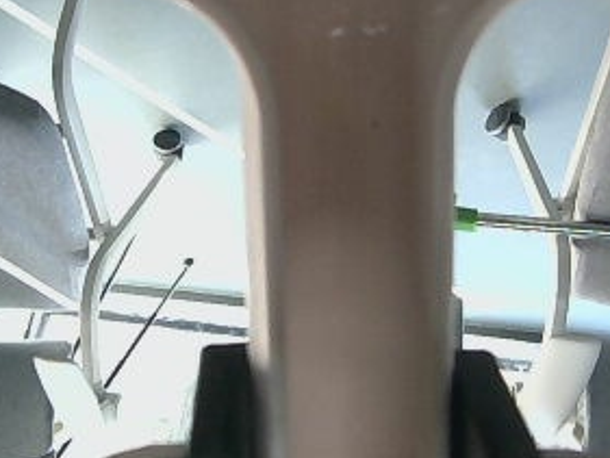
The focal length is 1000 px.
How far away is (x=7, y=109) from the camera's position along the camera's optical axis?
1.068 m

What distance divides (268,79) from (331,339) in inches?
1.50

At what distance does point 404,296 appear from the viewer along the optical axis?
14.3cm

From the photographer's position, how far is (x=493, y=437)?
128 millimetres

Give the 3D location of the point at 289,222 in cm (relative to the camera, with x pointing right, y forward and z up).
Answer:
(-0.2, 14.2, 0.1)

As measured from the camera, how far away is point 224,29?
0.144 meters

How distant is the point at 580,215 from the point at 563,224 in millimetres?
21

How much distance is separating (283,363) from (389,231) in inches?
0.95

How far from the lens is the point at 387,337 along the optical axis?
143mm

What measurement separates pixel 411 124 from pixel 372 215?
1.4 cm

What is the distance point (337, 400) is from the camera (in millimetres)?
143

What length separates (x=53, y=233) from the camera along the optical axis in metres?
1.187

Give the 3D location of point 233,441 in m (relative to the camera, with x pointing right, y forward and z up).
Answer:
(-0.009, 0.128, -0.027)

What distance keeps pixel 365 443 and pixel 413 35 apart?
5.8 cm

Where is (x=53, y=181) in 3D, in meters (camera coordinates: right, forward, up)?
(-0.286, 1.130, 0.054)

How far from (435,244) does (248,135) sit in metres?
0.031

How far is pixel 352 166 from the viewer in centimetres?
14.2

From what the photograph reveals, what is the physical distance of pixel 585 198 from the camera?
3.270ft
